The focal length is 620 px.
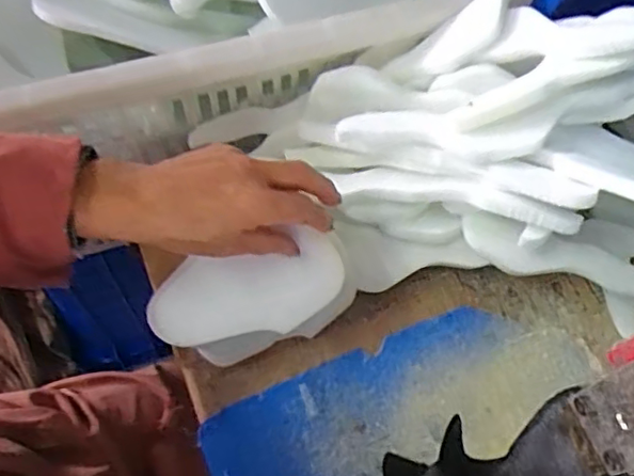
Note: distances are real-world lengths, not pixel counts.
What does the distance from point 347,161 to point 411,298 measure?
136 mm

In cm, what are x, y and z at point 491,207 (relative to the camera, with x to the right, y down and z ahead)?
(13.9, -2.4, 49.7)

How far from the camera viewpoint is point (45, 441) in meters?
0.533

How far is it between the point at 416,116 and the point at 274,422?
275 millimetres

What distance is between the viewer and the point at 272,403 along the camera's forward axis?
1.687ft

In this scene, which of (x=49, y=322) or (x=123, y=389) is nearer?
(x=123, y=389)

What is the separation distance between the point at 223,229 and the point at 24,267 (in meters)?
0.132

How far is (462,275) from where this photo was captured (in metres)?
0.574

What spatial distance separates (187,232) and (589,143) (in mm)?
363

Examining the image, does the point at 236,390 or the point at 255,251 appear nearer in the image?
the point at 255,251

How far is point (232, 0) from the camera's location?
0.621 metres

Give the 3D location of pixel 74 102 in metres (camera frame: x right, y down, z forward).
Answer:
(-0.202, -0.112, 0.518)

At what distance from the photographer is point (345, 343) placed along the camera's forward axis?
539 millimetres

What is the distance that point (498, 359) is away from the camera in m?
0.530

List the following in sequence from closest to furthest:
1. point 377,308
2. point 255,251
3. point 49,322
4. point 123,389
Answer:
point 255,251 < point 377,308 < point 123,389 < point 49,322

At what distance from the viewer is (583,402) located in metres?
0.261

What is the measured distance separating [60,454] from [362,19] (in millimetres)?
456

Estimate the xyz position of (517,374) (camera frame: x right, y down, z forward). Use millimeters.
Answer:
(168, 114, 524)

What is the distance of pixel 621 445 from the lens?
24.7cm

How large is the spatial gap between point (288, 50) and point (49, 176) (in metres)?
0.244

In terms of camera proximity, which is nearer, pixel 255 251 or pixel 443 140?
pixel 255 251

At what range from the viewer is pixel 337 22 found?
547 mm

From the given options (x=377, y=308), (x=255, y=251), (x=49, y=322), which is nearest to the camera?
(x=255, y=251)
